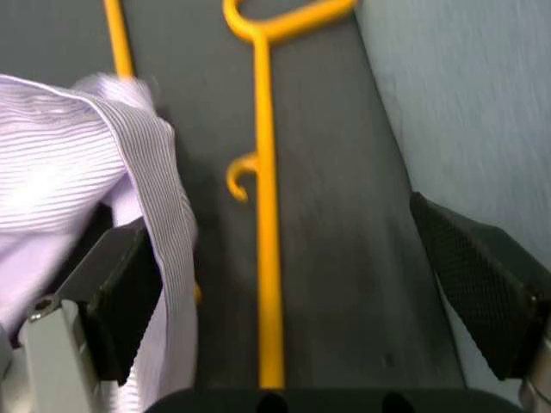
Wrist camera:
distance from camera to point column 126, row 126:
4.7 inches
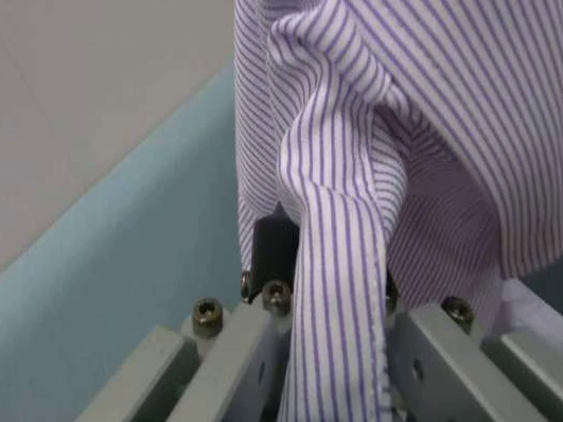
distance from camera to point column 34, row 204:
17.5 inches
